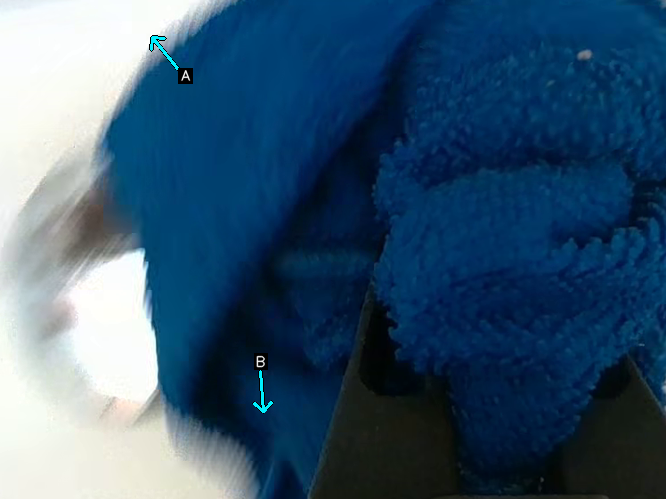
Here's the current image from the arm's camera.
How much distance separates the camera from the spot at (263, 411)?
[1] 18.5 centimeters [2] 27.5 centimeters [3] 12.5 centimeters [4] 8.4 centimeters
[3]

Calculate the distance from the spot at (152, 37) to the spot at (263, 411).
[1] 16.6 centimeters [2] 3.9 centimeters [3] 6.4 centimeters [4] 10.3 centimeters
[4]

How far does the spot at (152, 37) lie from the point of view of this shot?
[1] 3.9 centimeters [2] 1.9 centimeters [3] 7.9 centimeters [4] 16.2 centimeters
[4]

